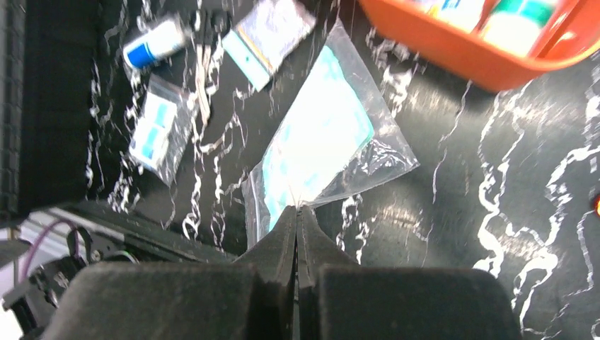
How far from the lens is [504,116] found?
27.3 cm

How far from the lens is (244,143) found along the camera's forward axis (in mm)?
376

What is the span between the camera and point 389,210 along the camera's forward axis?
31.9 cm

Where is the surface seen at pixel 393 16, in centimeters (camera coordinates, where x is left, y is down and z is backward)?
(-6.6, -11.2, -21.9)

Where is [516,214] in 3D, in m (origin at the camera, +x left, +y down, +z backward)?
(-0.196, 0.037, -0.276)

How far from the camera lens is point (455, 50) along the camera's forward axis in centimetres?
21.0

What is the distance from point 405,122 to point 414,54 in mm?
65

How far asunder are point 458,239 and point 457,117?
11.8cm

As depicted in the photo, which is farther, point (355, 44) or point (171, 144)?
point (171, 144)

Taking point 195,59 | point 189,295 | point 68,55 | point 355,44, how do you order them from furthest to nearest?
point 68,55, point 195,59, point 355,44, point 189,295

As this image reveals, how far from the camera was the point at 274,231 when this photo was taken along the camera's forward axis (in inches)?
4.25

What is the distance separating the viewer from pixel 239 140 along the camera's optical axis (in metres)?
0.379

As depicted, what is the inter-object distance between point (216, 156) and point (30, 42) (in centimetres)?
25.6

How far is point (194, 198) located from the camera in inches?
16.29

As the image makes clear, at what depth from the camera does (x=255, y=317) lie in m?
0.041

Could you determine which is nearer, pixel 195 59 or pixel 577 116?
pixel 577 116

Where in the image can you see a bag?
[318,142]

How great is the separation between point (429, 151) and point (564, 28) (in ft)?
0.461
